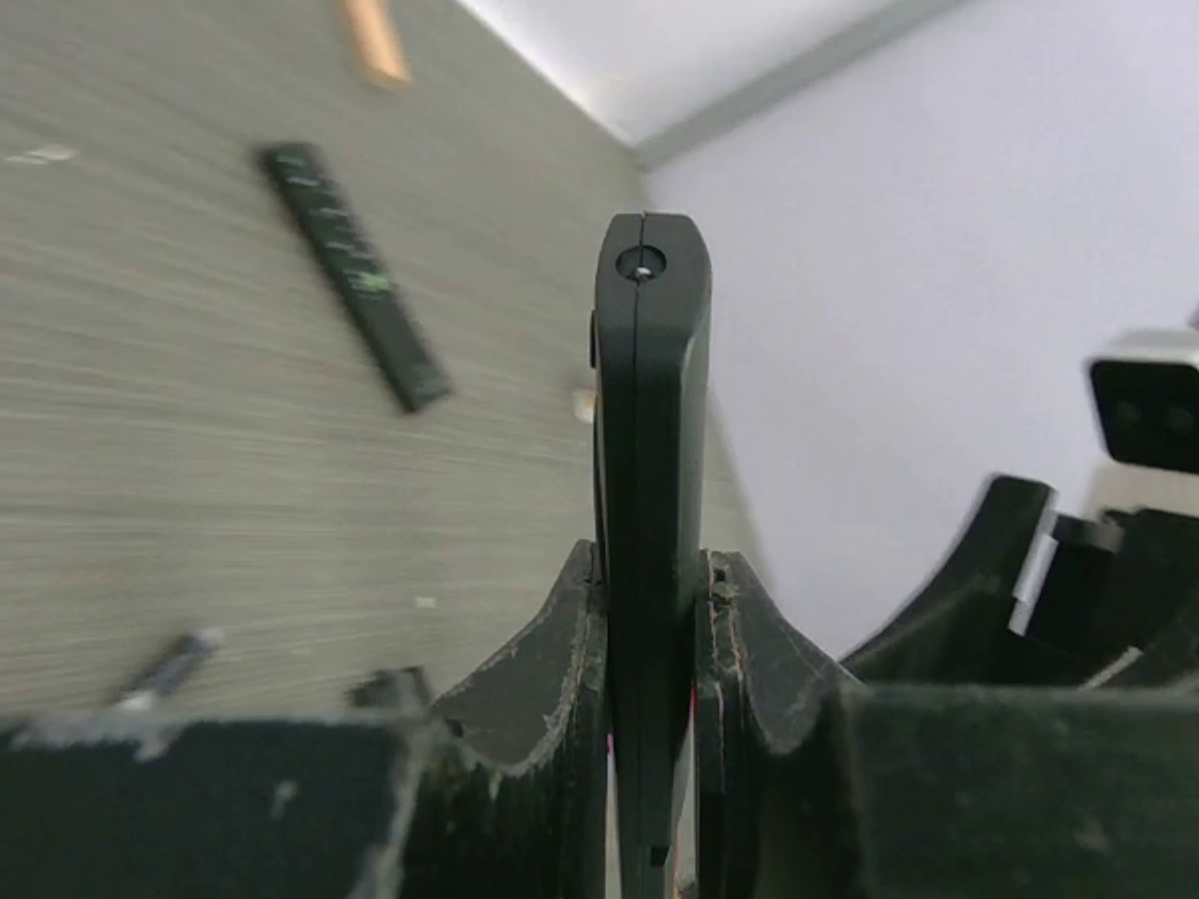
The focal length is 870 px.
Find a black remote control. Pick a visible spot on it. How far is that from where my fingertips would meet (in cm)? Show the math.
Where the fingertips would meet: pixel (664, 568), depth ~ 14.9 cm
Black remote control: pixel (292, 160), depth ~ 43.5 cm
Ahead = object depth - fingertip depth = 43.5 - 14.9 = 28.6 cm
Right of the fingertips ~ -19.5 cm
Down from the fingertips ~ -17.1 cm
Total distance = sqrt(ahead**2 + right**2 + down**2) = sqrt(28.6**2 + (-19.5)**2 + (-17.1)**2) = 38.6 cm
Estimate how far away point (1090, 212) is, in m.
0.83
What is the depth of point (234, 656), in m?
0.32
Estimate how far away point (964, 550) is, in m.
0.28
